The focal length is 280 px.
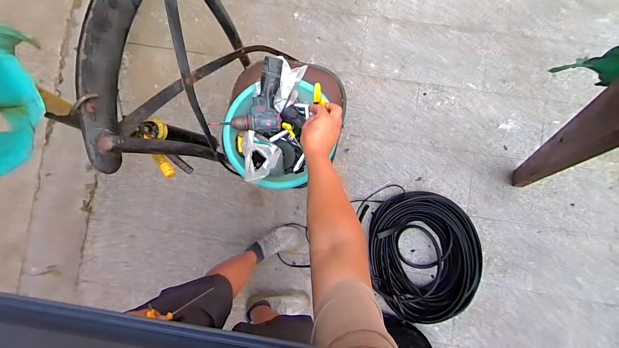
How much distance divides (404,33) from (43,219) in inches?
79.65

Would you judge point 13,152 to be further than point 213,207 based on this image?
No

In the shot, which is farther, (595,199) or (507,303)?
(595,199)

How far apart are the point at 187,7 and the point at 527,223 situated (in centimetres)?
206.9

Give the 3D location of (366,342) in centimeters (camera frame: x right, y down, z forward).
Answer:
(6.7, 20.0, 33.4)

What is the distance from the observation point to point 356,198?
4.589ft

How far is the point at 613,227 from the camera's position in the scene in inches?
61.68

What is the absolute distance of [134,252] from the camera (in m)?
1.41

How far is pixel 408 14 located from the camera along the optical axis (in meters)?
1.48

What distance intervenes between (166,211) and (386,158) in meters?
1.13

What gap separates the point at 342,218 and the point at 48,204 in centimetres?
158.9

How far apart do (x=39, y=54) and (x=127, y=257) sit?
1.07 metres

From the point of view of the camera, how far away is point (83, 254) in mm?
1407

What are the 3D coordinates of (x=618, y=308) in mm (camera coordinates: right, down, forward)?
(1490, 648, 1364)

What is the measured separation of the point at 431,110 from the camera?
4.767 ft

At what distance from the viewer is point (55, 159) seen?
1373 mm

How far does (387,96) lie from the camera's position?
1453 mm

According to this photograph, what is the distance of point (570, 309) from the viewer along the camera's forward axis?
141.1cm

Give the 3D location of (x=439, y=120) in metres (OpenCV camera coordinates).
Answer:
(0.671, -0.276, 1.455)

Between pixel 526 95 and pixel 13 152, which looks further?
pixel 526 95

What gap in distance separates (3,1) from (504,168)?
2937 mm

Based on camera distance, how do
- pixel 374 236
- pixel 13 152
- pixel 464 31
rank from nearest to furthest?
pixel 13 152, pixel 374 236, pixel 464 31

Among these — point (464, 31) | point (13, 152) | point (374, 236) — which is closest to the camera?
point (13, 152)
